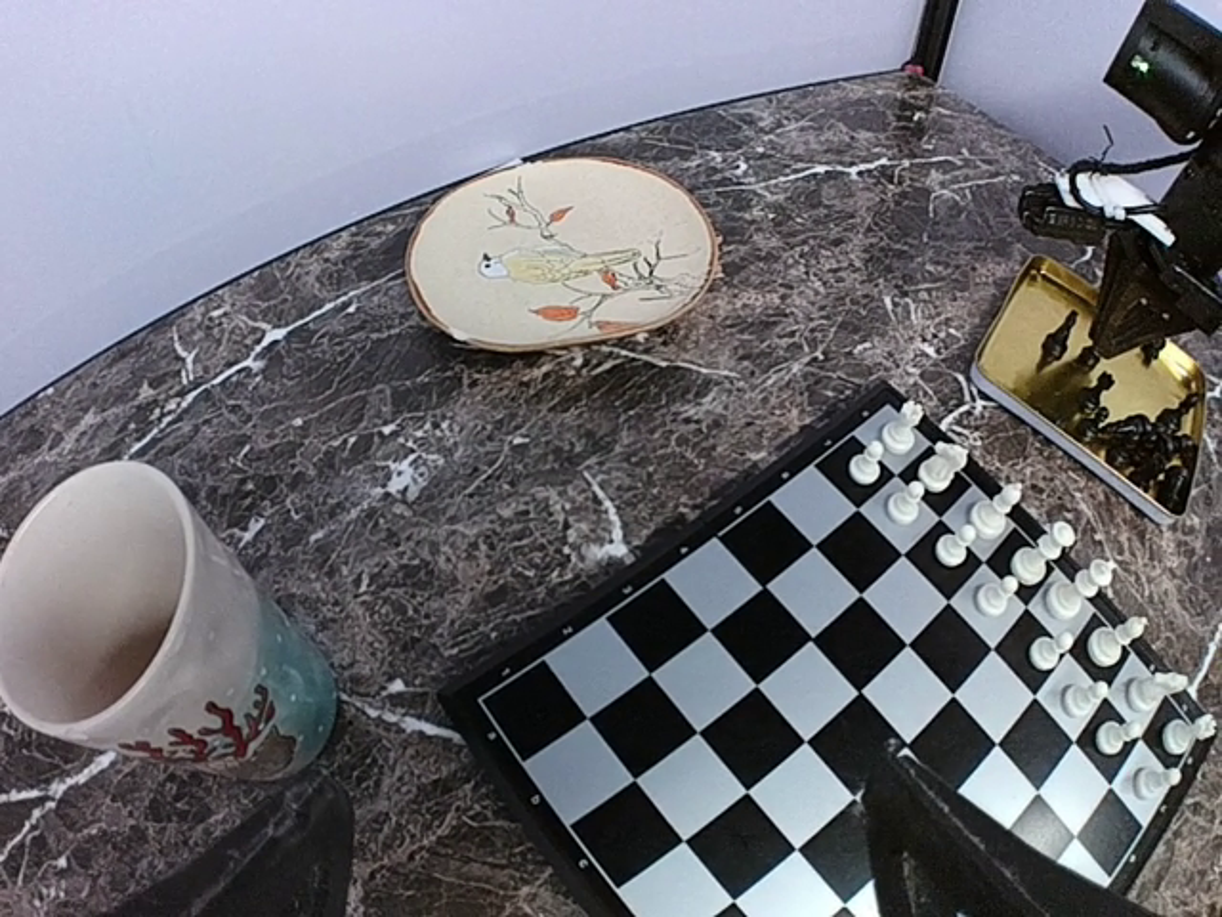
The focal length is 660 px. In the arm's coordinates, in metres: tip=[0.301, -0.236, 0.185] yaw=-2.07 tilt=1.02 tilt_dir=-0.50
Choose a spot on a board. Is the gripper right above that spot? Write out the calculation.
Board: at (680, 736)
Where the gripper would land: (610, 838)
Error right in the image ≈ 0.029 m
Error up in the image ≈ 0.041 m
Image right, in the arm's axes = (cos(yaw), sin(yaw)) = (cos(-2.07), sin(-2.07)) = (-0.479, -0.878)
Image up, in the arm's axes = (-sin(yaw), cos(yaw)) = (0.878, -0.479)
Move = error right * image right + error up * image up = 0.029 * (-0.479, -0.878) + 0.041 * (0.878, -0.479) = (0.022, -0.045) m
Target = tip + move = (0.301, -0.236) + (0.022, -0.045) = (0.323, -0.281) m
Distance to move = sqrt(0.022^2 + (-0.045)^2) = 0.050 m
Lined up (within 0.02 m)? 0.050 >= 0.02, so no
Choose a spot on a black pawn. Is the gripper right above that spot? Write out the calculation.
Black pawn: at (1054, 348)
Where the gripper would land: (610, 838)
Error right in the image ≈ 0.310 m
Error up in the image ≈ 0.259 m
Image right, in the arm's axes = (cos(yaw), sin(yaw)) = (cos(-2.07), sin(-2.07)) = (-0.479, -0.878)
Image up, in the arm's axes = (-sin(yaw), cos(yaw)) = (0.878, -0.479)
Move = error right * image right + error up * image up = 0.310 * (-0.479, -0.878) + 0.259 * (0.878, -0.479) = (0.079, -0.396) m
Target = tip + move = (0.301, -0.236) + (0.079, -0.396) = (0.380, -0.632) m
Distance to move = sqrt(0.079^2 + (-0.396)^2) = 0.404 m
Lined up (within 0.02 m)? 0.404 >= 0.02, so no
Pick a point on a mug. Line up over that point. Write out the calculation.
Mug: at (96, 610)
Where the gripper would land: (610, 838)
Error right in the image ≈ -0.195 m
Error up in the image ≈ 0.059 m
Image right, in the arm's axes = (cos(yaw), sin(yaw)) = (cos(-2.07), sin(-2.07)) = (-0.479, -0.878)
Image up, in the arm's axes = (-sin(yaw), cos(yaw)) = (0.878, -0.479)
Move = error right * image right + error up * image up = -0.195 * (-0.479, -0.878) + 0.059 * (0.878, -0.479) = (0.145, 0.143) m
Target = tip + move = (0.301, -0.236) + (0.145, 0.143) = (0.446, -0.093) m
Distance to move = sqrt(0.145^2 + 0.143^2) = 0.204 m
Lined up before moving (within 0.02 m)? 0.204 >= 0.02, so no
